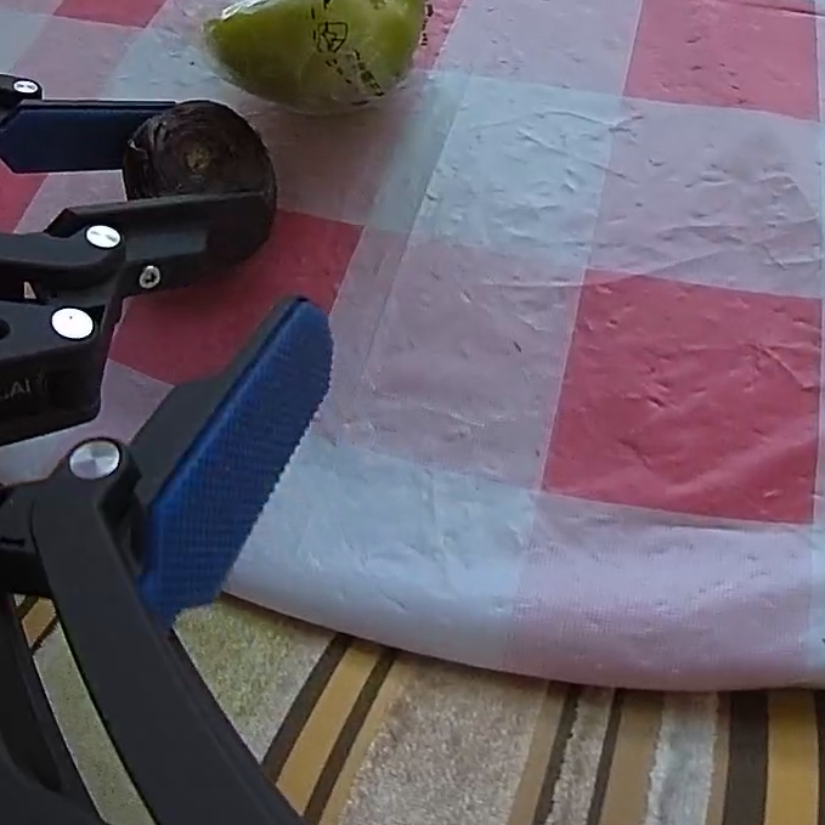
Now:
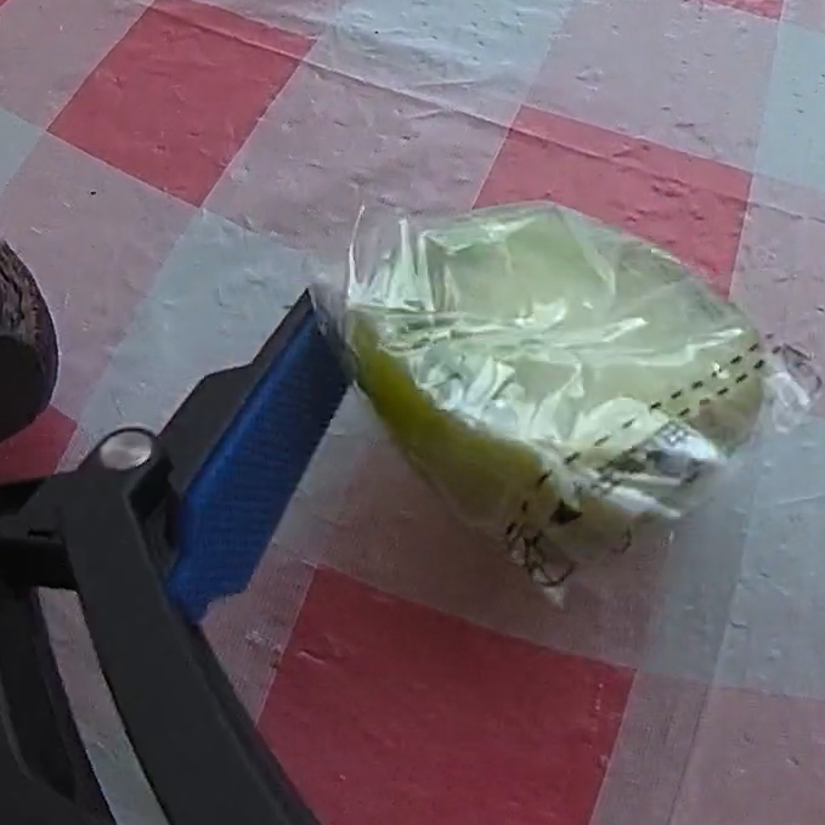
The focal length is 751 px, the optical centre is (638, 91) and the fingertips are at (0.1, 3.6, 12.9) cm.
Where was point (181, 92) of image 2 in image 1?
out of view
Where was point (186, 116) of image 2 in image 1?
out of view
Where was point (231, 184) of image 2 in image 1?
[166, 12]
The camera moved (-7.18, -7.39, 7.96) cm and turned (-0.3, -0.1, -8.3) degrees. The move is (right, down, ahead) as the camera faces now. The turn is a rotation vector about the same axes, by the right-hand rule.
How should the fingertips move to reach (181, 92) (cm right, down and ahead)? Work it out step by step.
Match in image 1: out of view, so can't triangulate
Estimated depth ≈ 16.3 cm
Right of the camera ≈ -11.4 cm
Down from the camera ≈ 0.0 cm
From the fingertips = (right, down, depth) - fingertips = (-11.4, 0.0, 16.3) - (0.1, 3.6, 12.9) = (-11.5, -3.6, 3.4) cm
Is that point where the fingertips would close? no
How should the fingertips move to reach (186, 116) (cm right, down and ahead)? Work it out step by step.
Match in image 1: out of view, so can't triangulate
Estimated depth ≈ 15.9 cm
Right of the camera ≈ -11.0 cm
Down from the camera ≈ 0.6 cm
From the fingertips = (right, down, depth) - fingertips = (-11.0, 0.6, 15.9) - (0.1, 3.6, 12.9) = (-11.1, -3.0, 3.0) cm
Is that point where the fingertips would close? no
